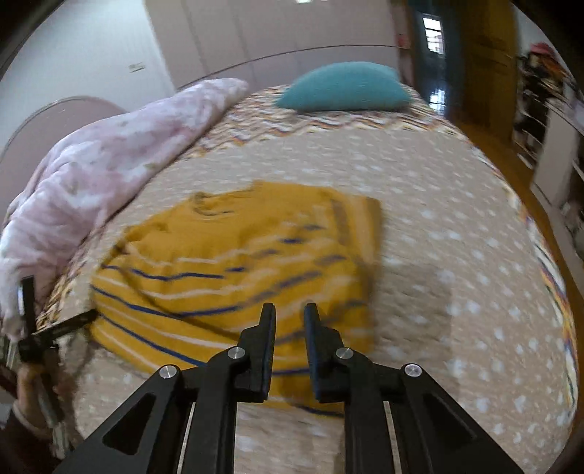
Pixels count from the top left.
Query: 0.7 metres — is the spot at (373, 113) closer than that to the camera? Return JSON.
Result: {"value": true}
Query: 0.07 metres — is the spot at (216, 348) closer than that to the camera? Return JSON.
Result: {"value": false}
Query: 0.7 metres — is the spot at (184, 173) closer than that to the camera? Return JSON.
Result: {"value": true}
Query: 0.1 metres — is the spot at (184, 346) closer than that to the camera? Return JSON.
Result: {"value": false}
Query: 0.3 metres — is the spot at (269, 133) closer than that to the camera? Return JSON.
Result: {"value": false}
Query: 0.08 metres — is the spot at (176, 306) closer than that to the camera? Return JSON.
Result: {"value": false}
